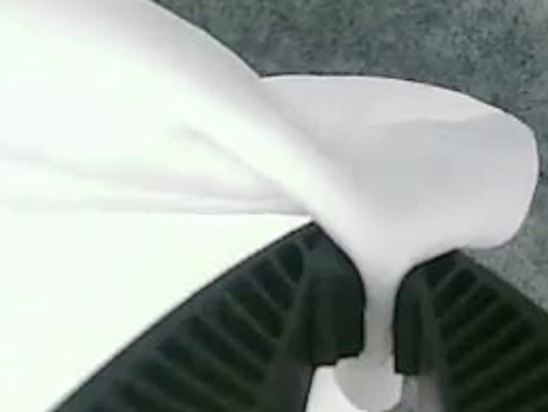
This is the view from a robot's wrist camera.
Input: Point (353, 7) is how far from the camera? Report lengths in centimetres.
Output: 23.2 centimetres, roughly.
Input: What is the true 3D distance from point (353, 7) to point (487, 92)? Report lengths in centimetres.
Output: Straight line: 4.1 centimetres.
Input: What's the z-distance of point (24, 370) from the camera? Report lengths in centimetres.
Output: Looks like 19.9 centimetres.
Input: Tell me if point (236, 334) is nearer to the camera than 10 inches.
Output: Yep
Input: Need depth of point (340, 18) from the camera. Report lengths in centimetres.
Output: Approximately 23.2 centimetres.
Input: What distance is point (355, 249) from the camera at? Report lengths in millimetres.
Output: 132 millimetres.
